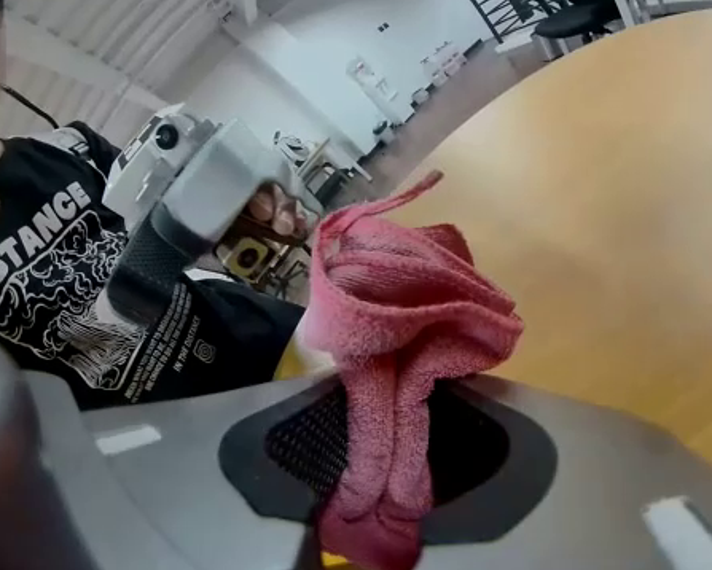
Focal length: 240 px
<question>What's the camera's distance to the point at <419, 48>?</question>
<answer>approx. 2.75 meters</answer>
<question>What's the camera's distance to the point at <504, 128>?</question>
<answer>approx. 0.21 meters</answer>
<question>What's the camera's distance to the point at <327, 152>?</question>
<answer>approx. 2.64 meters</answer>
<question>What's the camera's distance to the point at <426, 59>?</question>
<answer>approx. 2.84 meters</answer>
